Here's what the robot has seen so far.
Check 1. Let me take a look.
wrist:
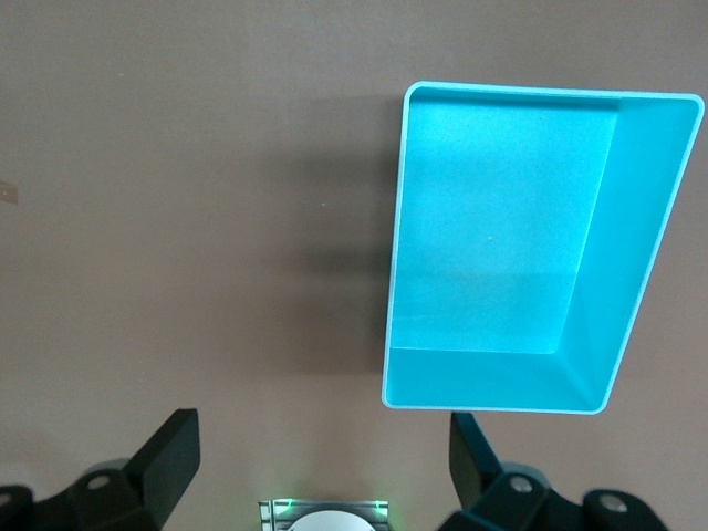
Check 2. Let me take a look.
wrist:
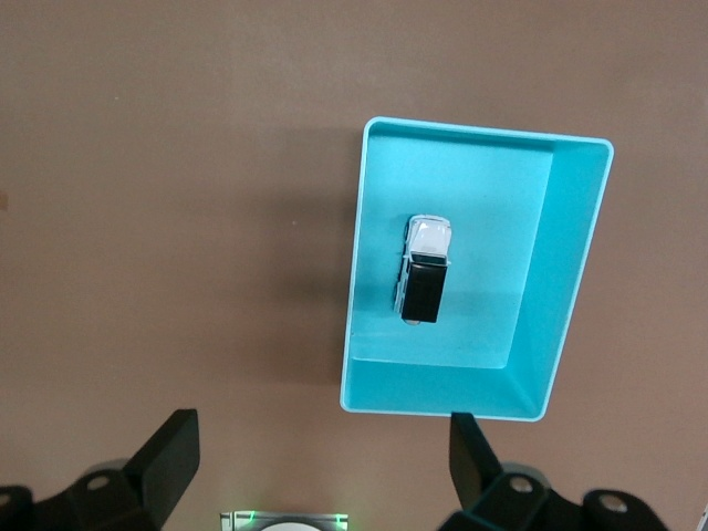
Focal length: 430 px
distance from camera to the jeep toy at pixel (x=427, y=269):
0.473 metres
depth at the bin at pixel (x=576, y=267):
0.445 metres
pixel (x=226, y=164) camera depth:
0.496 metres
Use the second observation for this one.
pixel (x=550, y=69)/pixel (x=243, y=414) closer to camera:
Pixel (x=550, y=69)
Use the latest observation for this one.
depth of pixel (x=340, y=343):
0.572 metres
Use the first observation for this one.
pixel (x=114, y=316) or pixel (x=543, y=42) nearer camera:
Pixel (x=543, y=42)
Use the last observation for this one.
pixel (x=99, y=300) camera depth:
0.542 metres
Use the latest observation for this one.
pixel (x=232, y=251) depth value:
0.528 metres
